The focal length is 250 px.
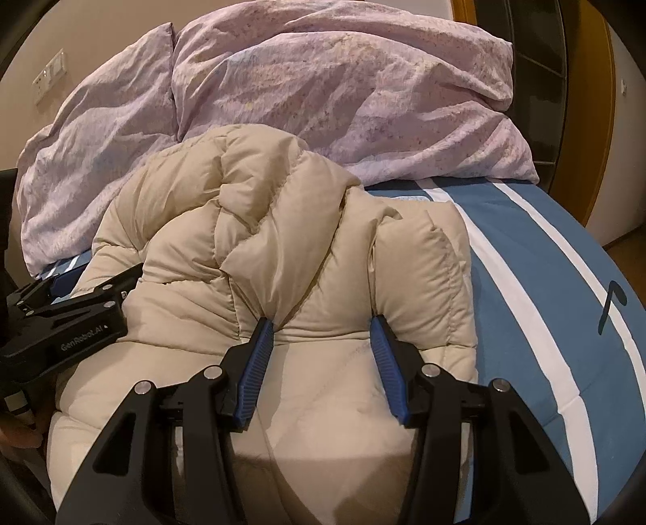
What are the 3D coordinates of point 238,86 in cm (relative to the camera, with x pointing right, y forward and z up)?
(-10.7, 24.4, 22.2)

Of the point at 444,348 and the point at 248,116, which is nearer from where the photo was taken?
the point at 444,348

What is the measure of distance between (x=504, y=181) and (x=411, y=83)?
22.6 cm

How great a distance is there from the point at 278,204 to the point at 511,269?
0.209 m

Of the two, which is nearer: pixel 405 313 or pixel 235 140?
pixel 405 313

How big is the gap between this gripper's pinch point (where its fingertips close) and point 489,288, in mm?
145

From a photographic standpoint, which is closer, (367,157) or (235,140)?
(235,140)

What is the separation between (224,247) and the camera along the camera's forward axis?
0.113 metres

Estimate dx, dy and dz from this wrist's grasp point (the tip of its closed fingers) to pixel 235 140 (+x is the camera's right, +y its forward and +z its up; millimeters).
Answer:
(-53, 0, 109)

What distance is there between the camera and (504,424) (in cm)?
4.3

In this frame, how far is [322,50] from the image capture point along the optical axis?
0.216 meters

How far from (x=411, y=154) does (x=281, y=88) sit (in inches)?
7.08

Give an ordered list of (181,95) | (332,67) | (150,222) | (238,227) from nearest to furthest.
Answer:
(238,227)
(150,222)
(332,67)
(181,95)

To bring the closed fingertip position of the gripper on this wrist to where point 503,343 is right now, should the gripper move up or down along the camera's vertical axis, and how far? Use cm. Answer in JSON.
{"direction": "down", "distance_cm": 2.1}

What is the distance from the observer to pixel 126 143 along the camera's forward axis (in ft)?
0.900

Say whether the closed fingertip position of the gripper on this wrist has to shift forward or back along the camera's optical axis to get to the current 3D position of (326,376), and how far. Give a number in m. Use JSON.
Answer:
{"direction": "back", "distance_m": 0.023}

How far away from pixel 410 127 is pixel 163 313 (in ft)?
1.003

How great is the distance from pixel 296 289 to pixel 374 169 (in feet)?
0.759

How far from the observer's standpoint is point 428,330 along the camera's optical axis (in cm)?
10.6

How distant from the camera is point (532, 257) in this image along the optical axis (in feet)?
0.615

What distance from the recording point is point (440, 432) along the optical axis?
4.7 centimetres

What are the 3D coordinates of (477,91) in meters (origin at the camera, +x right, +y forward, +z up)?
(0.231, 0.251, 0.254)

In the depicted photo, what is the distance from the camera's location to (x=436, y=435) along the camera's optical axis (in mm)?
46

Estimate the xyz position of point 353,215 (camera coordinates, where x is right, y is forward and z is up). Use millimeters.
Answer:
(15, 121, 23)

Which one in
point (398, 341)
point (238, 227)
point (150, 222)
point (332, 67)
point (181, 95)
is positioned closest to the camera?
point (398, 341)

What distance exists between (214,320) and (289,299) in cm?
4.0

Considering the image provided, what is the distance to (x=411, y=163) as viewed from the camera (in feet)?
0.918
